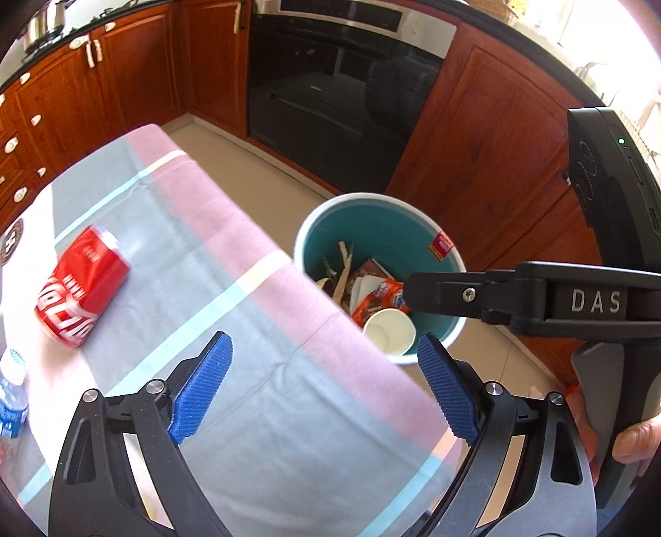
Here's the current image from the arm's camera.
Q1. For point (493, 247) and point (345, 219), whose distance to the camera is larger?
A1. point (493, 247)

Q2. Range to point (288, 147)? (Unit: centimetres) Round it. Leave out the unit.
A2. 81

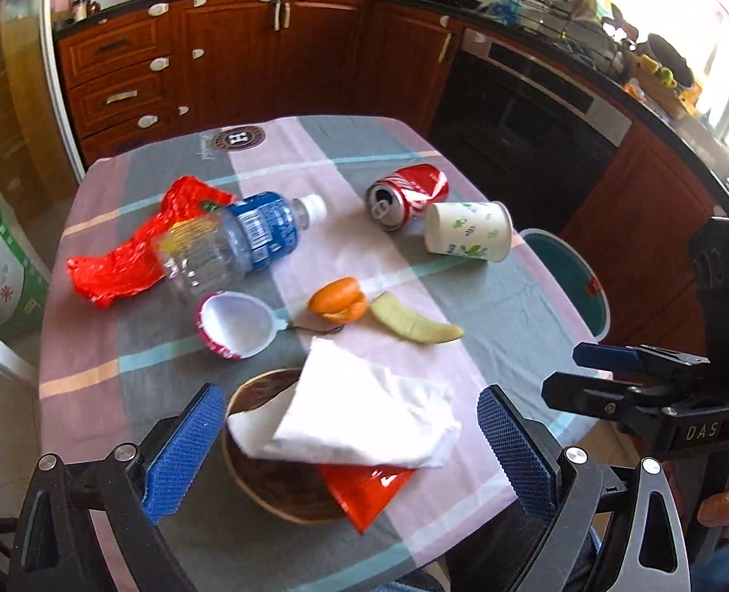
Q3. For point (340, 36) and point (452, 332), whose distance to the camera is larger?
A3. point (340, 36)

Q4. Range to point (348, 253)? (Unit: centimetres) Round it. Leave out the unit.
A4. 31

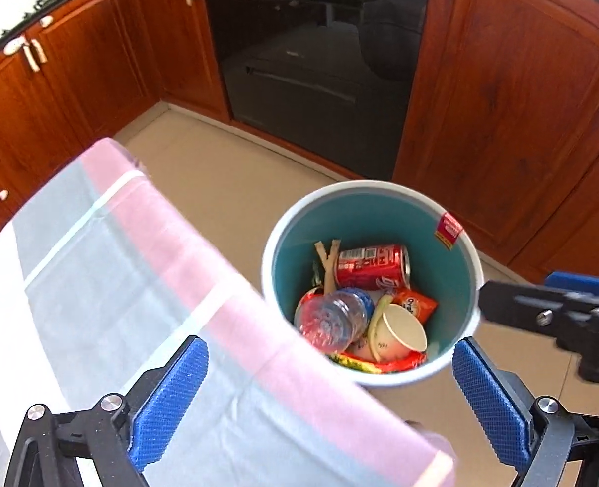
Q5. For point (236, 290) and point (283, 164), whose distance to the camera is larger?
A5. point (283, 164)

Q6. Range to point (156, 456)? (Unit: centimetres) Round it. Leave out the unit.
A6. 6

